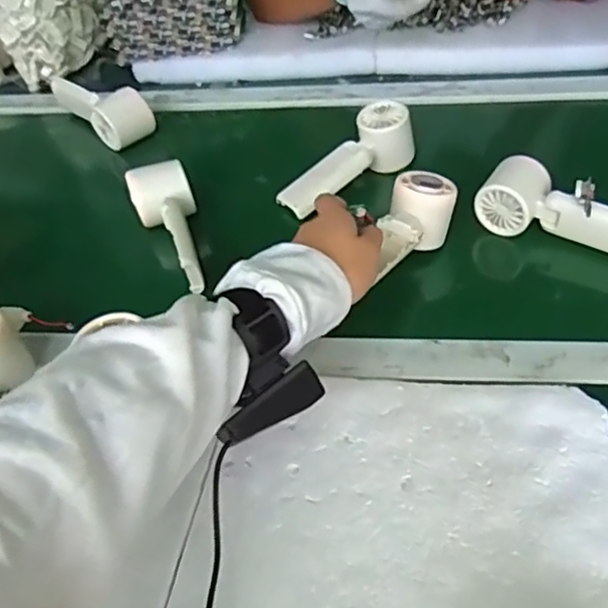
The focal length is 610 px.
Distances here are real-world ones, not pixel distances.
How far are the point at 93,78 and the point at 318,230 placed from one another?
0.62 meters

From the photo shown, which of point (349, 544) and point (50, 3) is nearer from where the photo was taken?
point (349, 544)

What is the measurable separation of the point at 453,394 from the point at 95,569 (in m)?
0.26

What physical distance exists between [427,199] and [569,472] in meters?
0.27

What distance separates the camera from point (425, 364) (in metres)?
0.47

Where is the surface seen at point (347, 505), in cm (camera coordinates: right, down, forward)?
(2.9, 13.0, 38.0)

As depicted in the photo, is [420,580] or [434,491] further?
[434,491]

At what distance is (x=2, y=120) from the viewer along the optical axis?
38.53 inches

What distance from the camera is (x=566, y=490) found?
1.187ft

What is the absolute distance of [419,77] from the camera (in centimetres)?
80.0

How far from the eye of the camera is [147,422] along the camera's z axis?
299mm

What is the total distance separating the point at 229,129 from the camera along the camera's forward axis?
0.95 m

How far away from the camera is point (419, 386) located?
440 mm

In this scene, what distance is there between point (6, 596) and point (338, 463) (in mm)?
214

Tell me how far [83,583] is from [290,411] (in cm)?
16.2

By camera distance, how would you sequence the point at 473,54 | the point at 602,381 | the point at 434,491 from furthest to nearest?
the point at 473,54 → the point at 602,381 → the point at 434,491

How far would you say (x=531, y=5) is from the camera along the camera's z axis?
81.8 cm

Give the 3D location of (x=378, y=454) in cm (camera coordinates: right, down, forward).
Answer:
(5.2, 10.3, 40.2)

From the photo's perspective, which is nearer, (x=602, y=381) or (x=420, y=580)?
(x=420, y=580)

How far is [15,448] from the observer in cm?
26.8

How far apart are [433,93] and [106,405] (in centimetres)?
61.4

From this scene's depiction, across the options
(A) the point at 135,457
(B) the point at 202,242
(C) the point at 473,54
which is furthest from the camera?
(C) the point at 473,54

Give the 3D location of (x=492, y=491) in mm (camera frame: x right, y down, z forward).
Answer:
(122, 121, 371)
